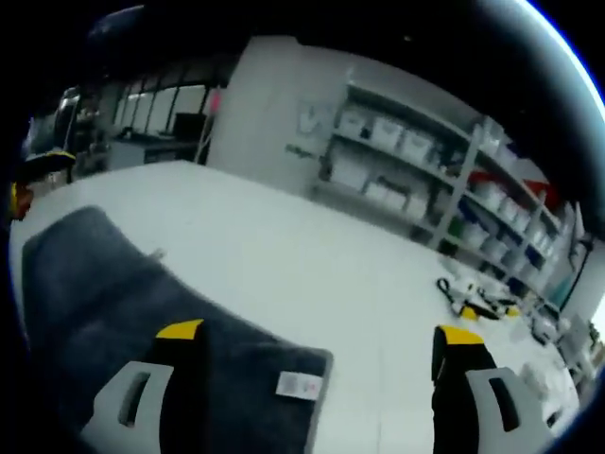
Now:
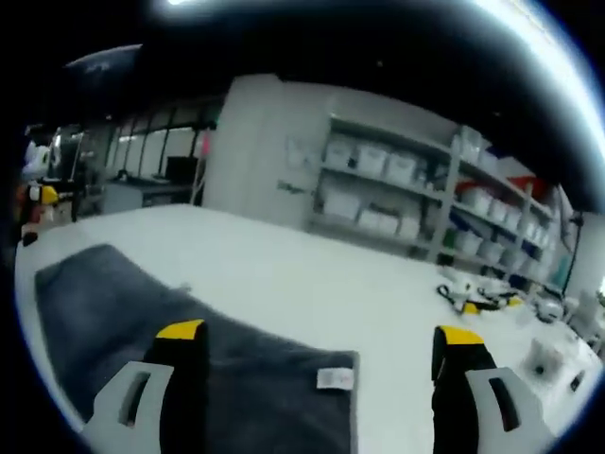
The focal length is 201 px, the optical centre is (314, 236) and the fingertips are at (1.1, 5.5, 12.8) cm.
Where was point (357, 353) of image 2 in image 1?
[330, 353]
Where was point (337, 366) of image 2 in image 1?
[303, 371]
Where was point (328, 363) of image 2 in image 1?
[294, 364]
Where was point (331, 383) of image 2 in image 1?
[293, 391]
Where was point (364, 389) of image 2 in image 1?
[331, 398]
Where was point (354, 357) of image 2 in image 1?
[326, 357]
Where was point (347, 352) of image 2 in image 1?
[319, 351]
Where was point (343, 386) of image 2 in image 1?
[307, 396]
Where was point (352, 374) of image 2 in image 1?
[320, 381]
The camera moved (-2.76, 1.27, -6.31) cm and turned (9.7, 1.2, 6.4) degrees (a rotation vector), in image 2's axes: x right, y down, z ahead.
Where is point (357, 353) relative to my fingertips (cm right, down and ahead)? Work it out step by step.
Match in image 1: (330, 353)
Lens distortion: noticeable, but triangulation still works here
With the camera's turn undone = (330, 353) rotated by (-9.7, -1.2, -6.4) degrees = (344, 401)
Shift in y = 401 − 353 = 48 px
Pixels from centre = 401 − 236 = 165 px
Depth = (focal length × move down − pixels from centre × move ahead) / shift = (201 × 1.27 − 165 × (-6.31)) / 48 = (255.27 − (-1041.15)) / 48 = 1296.42 / 48 = 27.0 cm
Right of the camera ≈ 6.6 cm
Down from the camera ≈ 18.2 cm
From the fingertips = (right, down, depth) − fingertips = (6.6, 18.2, 27.0) − (1.1, 5.5, 12.8) = (5.5, 12.7, 14.2) cm
Would the fingertips close on that exact spot? no
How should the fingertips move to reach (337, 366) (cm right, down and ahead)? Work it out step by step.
Match in image 1: (303, 371)
Lens distortion: noticeable, but triangulation still works here
With the camera's turn undone = (303, 371) rotated by (-9.7, -1.2, -6.4) degrees = (316, 428)
Shift in y = 428 − 366 = 62 px
Pixels from centre = 428 − 236 = 192 px
Depth = (focal length × move down − pixels from centre × move ahead) / shift = (201 × 1.27 − 192 × (-6.31)) / 62 = (255.27 − (-1211.52)) / 62 = 1466.79 / 62 = 23.7 cm
Right of the camera ≈ 3.0 cm
Down from the camera ≈ 18.2 cm
From the fingertips = (right, down, depth) − fingertips = (3.0, 18.2, 23.7) − (1.1, 5.5, 12.8) = (1.9, 12.7, 10.9) cm
Would the fingertips close on that exact spot? no
